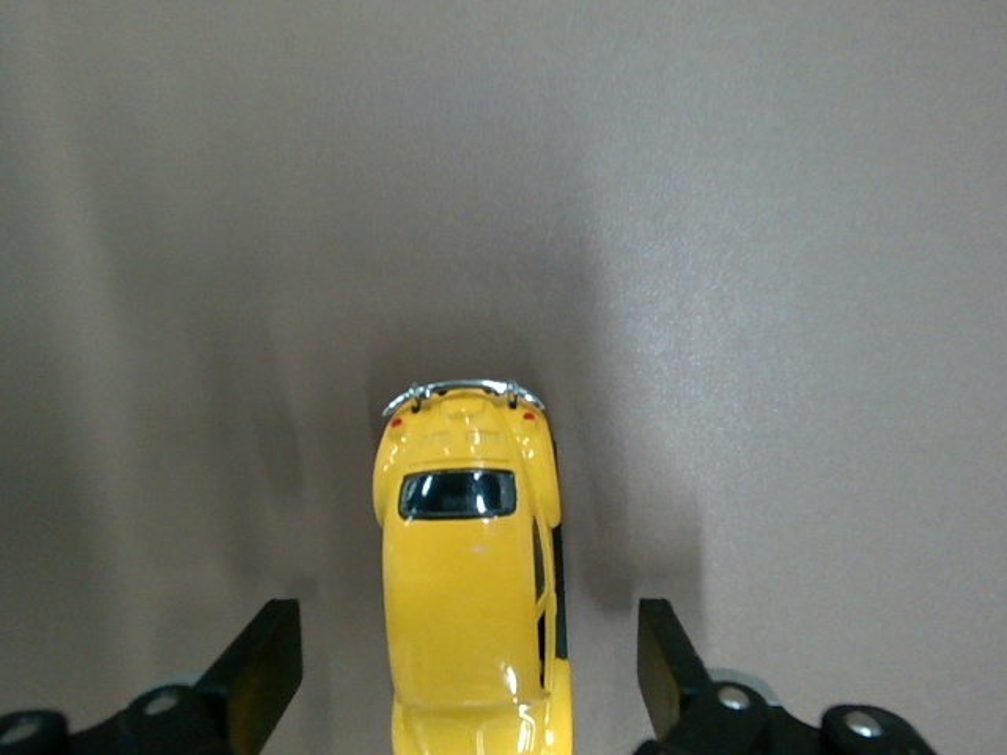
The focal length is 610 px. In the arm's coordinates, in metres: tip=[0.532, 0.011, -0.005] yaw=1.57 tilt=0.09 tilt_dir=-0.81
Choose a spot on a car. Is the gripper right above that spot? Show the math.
Car: pixel (469, 598)
Going straight down, the gripper lands at: (470, 614)
Gap right in the picture ≈ 0.005 m
Gap up in the picture ≈ 0.022 m
Picture right, in the arm's axes = (cos(yaw), sin(yaw)) = (cos(1.57), sin(1.57)) = (0.001, 1.000)
Picture up, in the arm's axes = (-sin(yaw), cos(yaw)) = (-1.000, 0.001)
Move = gap right * picture right + gap up * picture up = 0.005 * (0.001, 1.000) + 0.022 * (-1.000, 0.001) = (-0.022, 0.005) m
Goal = tip + move = (0.532, 0.011) + (-0.022, 0.005) = (0.510, 0.016) m
Distance to move = sqrt((-0.022)^2 + 0.005^2) = 0.023 m
Lined up (within 0.02 m)? 0.023 >= 0.02, so no
